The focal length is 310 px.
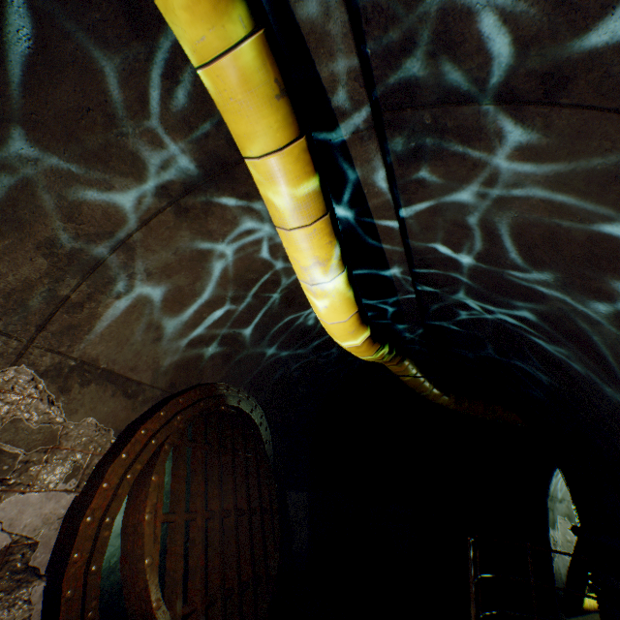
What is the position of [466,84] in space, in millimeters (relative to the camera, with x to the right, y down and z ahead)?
(834, -1201, 1653)

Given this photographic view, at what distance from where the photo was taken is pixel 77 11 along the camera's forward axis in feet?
5.44

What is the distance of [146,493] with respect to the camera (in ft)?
9.21

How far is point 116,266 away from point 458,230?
2.93 meters

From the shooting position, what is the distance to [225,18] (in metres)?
1.32

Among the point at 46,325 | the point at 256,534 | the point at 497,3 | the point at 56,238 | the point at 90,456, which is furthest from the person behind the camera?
the point at 256,534

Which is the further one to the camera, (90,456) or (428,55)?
(90,456)

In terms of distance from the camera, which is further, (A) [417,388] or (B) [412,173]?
(A) [417,388]

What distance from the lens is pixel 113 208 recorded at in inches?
95.3

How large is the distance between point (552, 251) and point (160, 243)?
10.1 feet

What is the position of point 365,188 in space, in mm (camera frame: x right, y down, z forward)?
(434, -947, 2414)

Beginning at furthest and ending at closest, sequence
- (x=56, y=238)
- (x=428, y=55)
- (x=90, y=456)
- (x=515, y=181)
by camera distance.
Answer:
1. (x=90, y=456)
2. (x=56, y=238)
3. (x=515, y=181)
4. (x=428, y=55)

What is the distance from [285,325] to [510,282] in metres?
2.70

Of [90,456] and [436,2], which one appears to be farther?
[90,456]

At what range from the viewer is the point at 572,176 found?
1.68 m

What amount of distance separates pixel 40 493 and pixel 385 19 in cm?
403

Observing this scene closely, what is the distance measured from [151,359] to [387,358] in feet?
9.53

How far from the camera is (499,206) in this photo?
85.4 inches

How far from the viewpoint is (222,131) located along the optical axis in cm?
226

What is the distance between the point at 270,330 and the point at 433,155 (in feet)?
9.55

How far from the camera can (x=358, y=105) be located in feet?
6.17

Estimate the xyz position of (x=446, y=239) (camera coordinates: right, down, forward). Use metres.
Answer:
(1.22, -0.63, 2.78)

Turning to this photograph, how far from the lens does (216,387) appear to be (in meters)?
4.04
